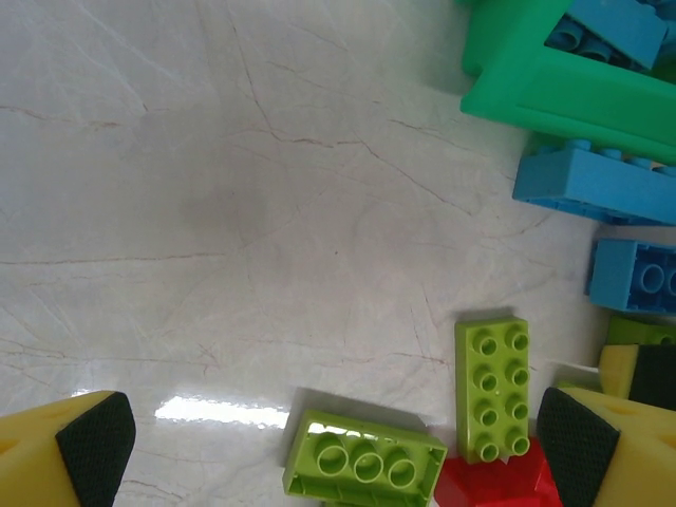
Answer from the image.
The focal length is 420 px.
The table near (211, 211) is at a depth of 6.2in.
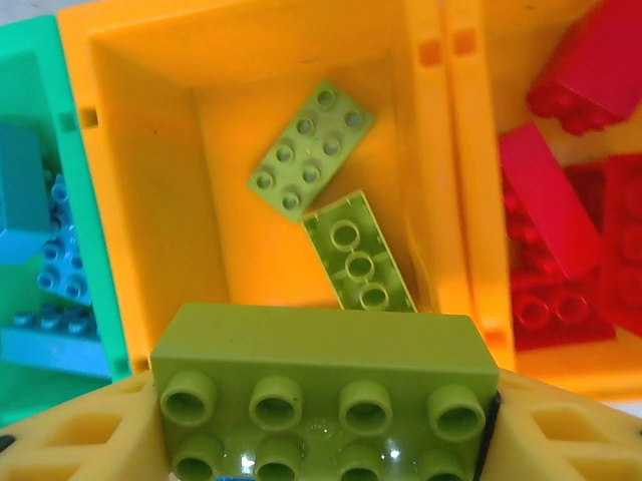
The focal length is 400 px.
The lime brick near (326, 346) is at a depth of 2.8in.
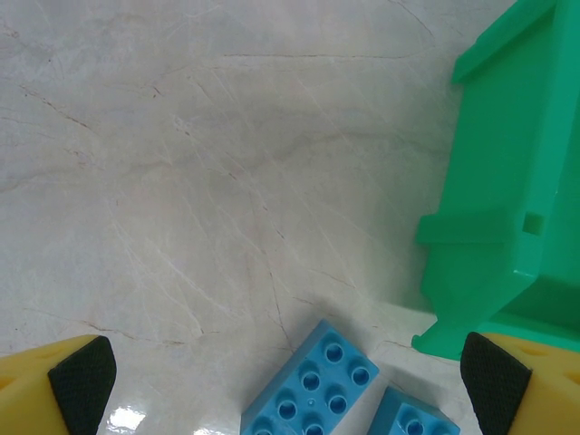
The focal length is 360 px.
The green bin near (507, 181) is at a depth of 5.2in.
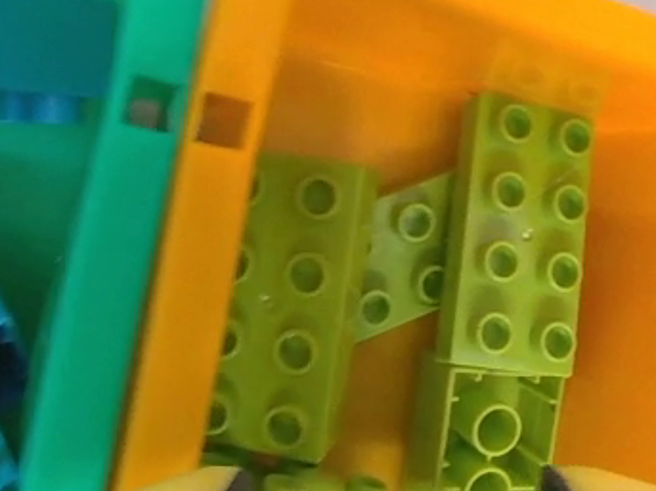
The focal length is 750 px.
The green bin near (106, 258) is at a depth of 4.0in.
